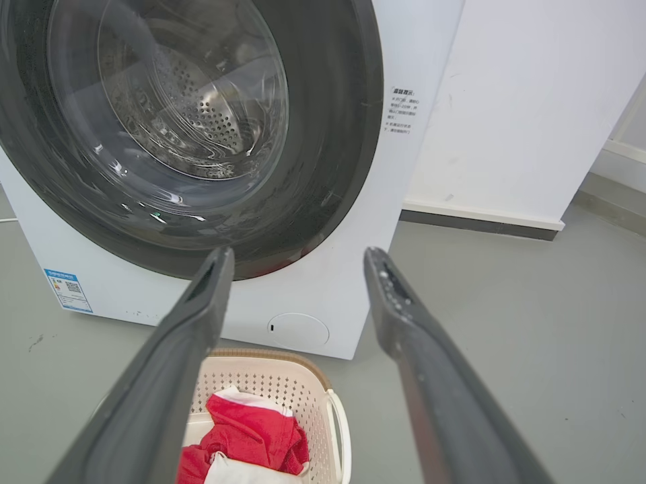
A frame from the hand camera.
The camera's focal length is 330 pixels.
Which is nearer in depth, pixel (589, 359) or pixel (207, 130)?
pixel (207, 130)
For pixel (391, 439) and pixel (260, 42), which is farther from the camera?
pixel (391, 439)
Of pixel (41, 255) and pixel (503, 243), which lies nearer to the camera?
pixel (41, 255)
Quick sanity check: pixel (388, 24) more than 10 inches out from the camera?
Yes.
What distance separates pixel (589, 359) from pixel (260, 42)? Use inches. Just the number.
36
